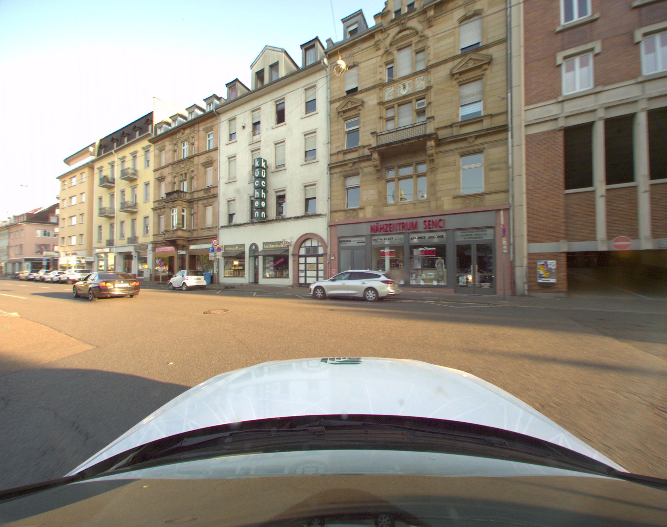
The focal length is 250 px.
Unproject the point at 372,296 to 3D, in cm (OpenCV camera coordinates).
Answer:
(176, 148, 1138)

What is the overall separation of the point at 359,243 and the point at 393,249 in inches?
141

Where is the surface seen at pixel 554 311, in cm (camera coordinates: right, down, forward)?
(737, 159, 823)

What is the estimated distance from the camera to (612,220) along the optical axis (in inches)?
430

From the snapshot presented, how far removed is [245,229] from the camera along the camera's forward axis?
21.5 meters

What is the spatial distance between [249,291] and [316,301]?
7.90m

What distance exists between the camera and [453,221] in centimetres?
1377

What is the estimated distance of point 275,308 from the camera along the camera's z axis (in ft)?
30.7

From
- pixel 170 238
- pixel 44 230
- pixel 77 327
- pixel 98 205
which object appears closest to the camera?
pixel 77 327

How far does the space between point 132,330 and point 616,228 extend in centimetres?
1836

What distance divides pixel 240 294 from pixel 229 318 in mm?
8519

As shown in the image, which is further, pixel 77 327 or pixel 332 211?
pixel 332 211

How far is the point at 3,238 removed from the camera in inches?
2404

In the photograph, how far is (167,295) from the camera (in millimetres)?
15060

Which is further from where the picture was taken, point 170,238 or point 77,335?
point 170,238

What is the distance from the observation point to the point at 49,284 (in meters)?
31.2

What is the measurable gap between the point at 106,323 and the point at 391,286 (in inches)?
394

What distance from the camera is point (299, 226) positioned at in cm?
1889

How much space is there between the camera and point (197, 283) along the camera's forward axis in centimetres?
1889

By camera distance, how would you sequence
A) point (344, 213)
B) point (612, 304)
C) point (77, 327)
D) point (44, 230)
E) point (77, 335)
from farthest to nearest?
1. point (44, 230)
2. point (344, 213)
3. point (612, 304)
4. point (77, 327)
5. point (77, 335)

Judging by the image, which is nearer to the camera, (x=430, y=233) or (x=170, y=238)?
(x=430, y=233)

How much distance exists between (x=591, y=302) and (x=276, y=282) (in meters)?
18.0

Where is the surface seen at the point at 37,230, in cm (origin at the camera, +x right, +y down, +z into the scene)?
(-6183, -682, 5341)
